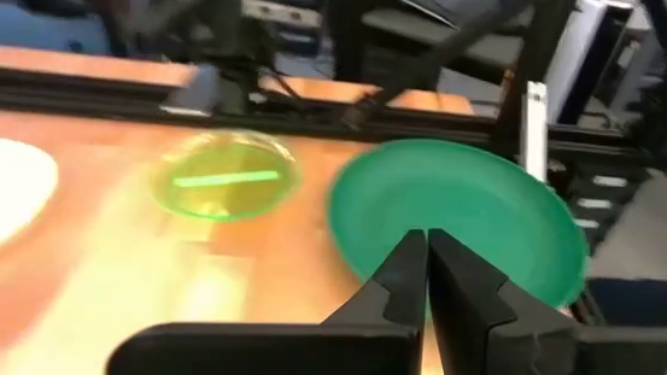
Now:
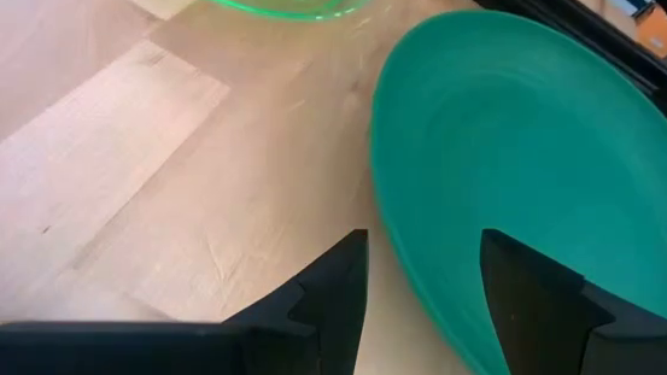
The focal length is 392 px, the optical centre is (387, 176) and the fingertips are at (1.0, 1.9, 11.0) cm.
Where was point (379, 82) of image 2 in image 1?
[329, 215]
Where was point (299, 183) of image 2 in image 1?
[311, 285]
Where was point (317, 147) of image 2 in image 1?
[312, 264]
